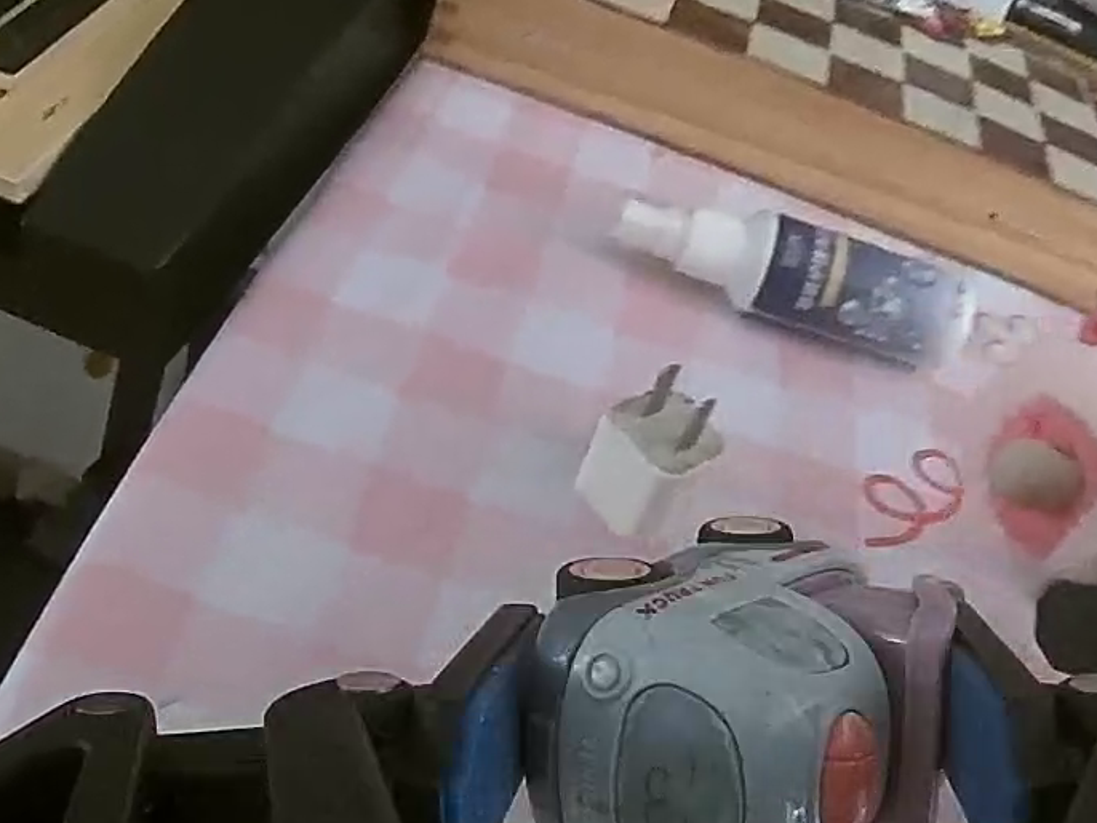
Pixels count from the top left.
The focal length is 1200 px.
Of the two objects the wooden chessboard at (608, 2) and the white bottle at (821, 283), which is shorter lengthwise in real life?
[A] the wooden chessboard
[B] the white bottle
B
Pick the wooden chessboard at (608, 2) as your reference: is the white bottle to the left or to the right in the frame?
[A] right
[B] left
A
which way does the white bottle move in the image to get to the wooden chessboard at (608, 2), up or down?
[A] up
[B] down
A
